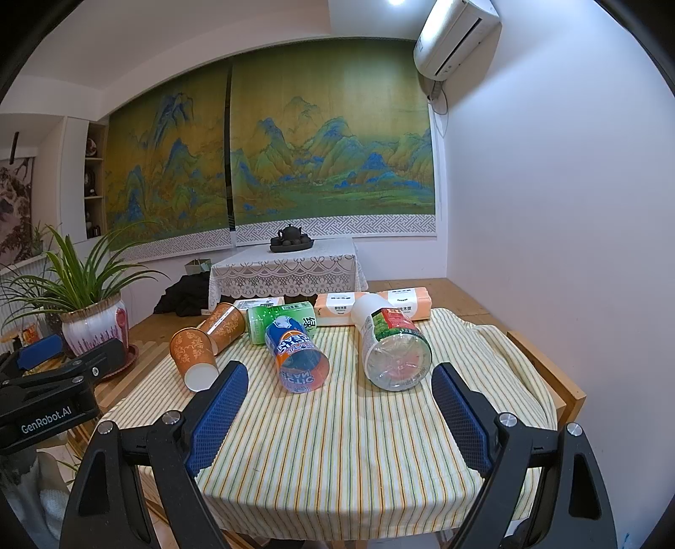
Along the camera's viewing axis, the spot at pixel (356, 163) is 1.656 m out.
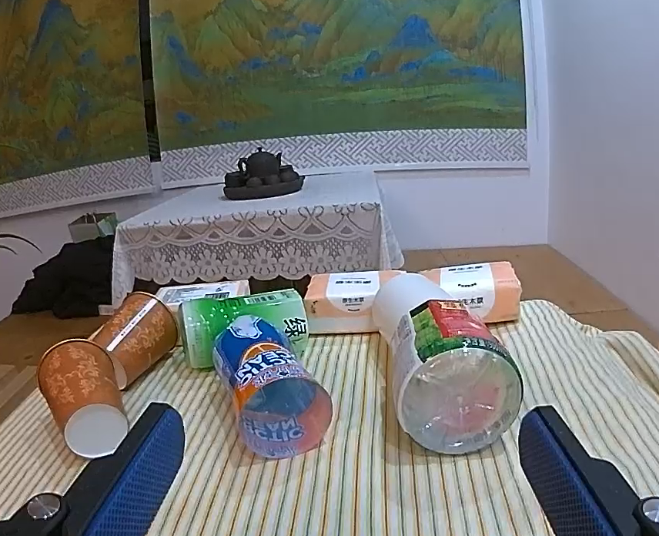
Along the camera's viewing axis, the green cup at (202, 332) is 0.418 m out.
